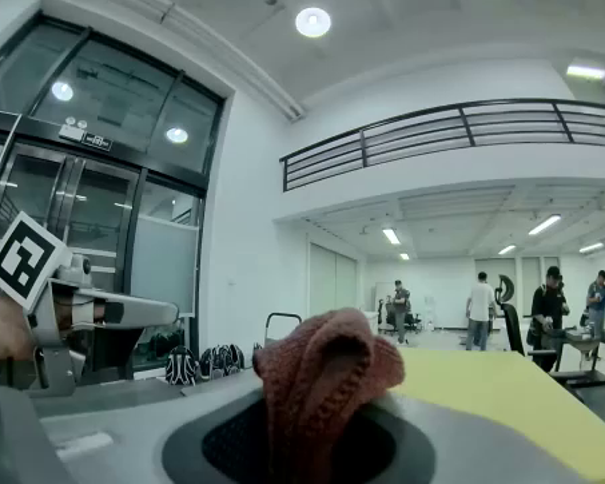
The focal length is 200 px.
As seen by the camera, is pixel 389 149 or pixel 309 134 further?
pixel 309 134

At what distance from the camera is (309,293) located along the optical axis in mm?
4289

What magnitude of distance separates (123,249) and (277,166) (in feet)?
9.629

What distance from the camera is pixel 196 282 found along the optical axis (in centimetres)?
259.0

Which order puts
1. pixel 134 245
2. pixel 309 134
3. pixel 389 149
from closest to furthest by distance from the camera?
pixel 134 245, pixel 389 149, pixel 309 134

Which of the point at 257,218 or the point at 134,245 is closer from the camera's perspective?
the point at 134,245

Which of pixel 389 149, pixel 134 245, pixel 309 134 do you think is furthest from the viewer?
pixel 309 134

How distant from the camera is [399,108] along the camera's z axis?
288.9 cm

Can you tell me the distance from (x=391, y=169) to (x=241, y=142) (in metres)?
2.385

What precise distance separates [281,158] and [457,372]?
4133 mm

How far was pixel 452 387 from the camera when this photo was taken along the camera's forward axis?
0.512m

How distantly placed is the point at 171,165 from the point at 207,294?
1841mm

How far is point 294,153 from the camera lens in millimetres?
3770

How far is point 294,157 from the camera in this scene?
3844 mm

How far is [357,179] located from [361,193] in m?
0.218

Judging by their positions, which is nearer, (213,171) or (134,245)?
(134,245)

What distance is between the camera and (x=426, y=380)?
0.601m

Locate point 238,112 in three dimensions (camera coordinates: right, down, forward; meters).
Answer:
(-1.091, -2.274, 3.261)

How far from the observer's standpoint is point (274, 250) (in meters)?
3.580

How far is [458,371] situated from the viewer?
0.629m

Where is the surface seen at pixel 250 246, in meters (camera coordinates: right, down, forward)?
(-0.818, 0.063, 3.145)

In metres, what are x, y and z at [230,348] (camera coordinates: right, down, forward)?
(-0.908, 1.293, 2.204)

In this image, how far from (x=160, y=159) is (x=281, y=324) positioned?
10.500ft
